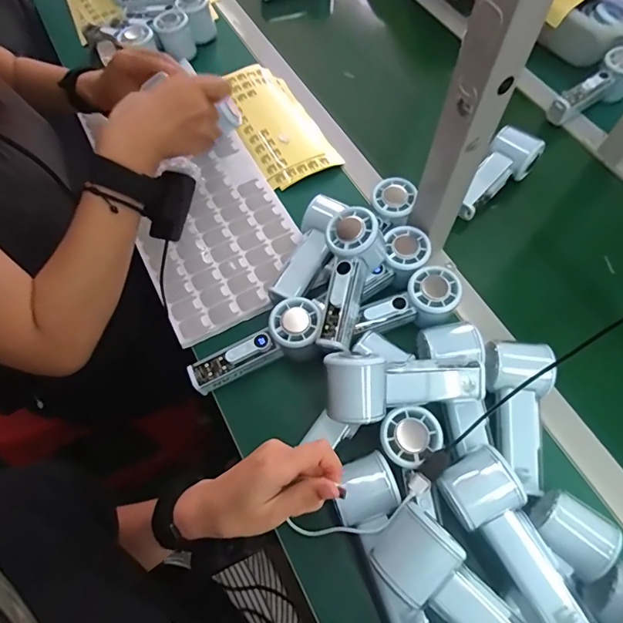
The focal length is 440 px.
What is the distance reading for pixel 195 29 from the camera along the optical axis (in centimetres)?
75.2

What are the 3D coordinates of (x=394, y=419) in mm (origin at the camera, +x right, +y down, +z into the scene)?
(79, 103, 418)

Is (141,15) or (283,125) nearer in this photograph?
(283,125)

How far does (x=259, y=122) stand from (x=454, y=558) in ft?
2.036

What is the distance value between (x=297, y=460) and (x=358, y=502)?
11.1cm

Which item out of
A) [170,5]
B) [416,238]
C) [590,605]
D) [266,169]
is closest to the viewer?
[590,605]

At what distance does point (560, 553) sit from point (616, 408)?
51.8 centimetres

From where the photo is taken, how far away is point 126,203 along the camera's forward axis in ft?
1.343

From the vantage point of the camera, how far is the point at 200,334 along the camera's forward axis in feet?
1.690

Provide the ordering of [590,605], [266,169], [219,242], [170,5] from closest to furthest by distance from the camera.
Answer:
[590,605] → [219,242] → [266,169] → [170,5]

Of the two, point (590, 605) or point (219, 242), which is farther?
point (219, 242)

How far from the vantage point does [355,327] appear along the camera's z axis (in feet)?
1.548

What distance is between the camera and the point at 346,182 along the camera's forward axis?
650 mm

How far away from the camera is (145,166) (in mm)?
426

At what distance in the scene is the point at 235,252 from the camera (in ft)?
1.857

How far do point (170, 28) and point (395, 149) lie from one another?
0.639 m

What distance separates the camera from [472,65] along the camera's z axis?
350mm

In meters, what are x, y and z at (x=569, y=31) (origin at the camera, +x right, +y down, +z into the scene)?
(0.406, -0.440, 0.690)

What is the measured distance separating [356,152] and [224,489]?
1.020 m

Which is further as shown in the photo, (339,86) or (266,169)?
(339,86)

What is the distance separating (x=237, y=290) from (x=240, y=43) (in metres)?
0.593

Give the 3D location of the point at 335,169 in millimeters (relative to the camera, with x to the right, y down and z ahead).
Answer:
(34, -207, 635)

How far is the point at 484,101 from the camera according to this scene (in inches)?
14.19
